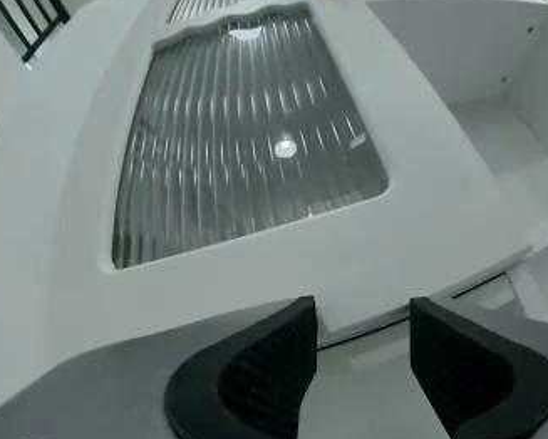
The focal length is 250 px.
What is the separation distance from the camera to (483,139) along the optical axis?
35.3cm

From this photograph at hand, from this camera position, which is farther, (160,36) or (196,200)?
(160,36)

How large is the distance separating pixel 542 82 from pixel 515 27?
13.5cm

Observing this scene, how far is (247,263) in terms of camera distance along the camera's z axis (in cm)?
12.9

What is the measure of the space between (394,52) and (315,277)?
7.09 inches

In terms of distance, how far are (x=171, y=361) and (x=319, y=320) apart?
0.067 metres

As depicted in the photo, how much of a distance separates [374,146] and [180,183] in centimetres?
12.9

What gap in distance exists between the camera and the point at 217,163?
172 mm

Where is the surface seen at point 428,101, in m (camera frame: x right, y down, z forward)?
(0.099, -0.078, 0.133)

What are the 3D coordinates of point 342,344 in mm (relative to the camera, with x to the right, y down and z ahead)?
(30, 62, 118)

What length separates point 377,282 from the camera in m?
0.108

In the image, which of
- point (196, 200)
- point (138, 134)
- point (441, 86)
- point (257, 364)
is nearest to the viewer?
point (257, 364)

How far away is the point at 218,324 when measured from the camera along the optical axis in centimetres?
8.3

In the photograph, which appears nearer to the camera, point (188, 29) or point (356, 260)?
point (356, 260)

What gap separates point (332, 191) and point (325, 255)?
39 mm

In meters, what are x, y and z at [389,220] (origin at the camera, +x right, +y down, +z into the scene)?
(0.056, 0.002, 0.116)

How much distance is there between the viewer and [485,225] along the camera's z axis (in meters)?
0.099

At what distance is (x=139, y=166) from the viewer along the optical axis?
18.9 centimetres

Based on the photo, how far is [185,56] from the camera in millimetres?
233

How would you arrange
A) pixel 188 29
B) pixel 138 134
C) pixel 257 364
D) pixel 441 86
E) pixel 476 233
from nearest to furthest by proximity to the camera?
pixel 257 364, pixel 476 233, pixel 138 134, pixel 188 29, pixel 441 86

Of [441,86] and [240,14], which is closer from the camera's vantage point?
[240,14]

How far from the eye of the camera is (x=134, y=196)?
0.179 metres

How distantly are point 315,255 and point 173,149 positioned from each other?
0.134m
